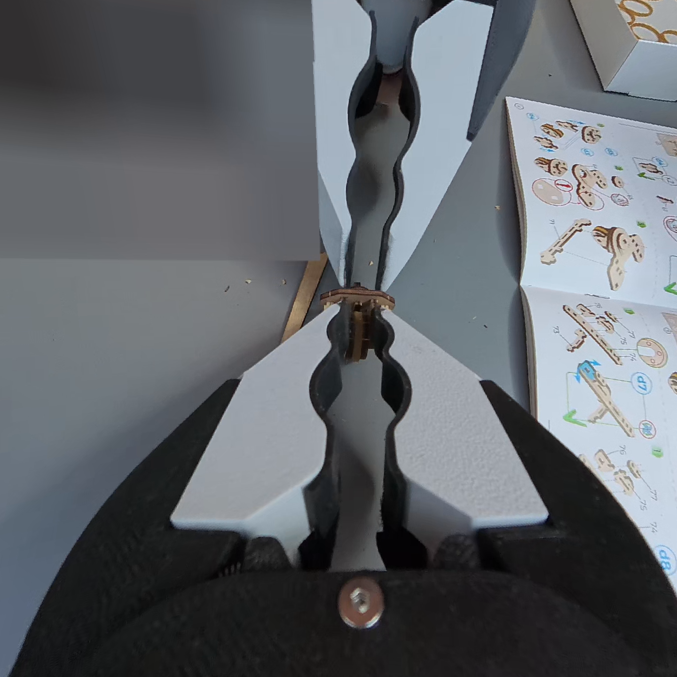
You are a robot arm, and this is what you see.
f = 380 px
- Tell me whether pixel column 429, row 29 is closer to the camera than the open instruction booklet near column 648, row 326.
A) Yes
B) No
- A
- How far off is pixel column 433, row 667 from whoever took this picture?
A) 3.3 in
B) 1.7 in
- B
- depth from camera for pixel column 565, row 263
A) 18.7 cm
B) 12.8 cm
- A
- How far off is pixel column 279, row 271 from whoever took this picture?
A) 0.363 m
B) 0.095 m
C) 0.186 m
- C
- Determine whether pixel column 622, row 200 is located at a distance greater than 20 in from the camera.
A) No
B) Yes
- A
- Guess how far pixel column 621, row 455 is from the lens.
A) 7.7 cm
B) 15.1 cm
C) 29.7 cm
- B
